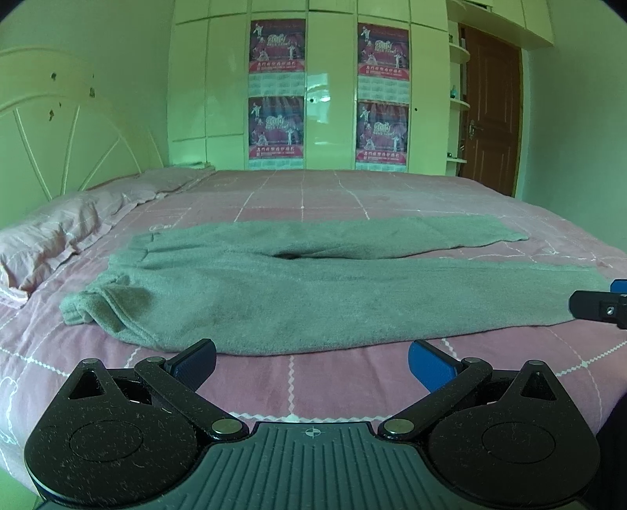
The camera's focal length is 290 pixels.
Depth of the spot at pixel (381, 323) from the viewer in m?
0.29
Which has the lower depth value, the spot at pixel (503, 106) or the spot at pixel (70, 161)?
spot at pixel (70, 161)
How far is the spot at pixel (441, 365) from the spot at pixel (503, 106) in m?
3.21
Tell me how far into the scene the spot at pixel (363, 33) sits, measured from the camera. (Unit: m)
1.53
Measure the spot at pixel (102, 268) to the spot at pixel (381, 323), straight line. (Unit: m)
0.46
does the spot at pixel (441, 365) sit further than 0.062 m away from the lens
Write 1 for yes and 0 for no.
1
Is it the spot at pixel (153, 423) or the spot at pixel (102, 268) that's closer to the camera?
spot at pixel (153, 423)
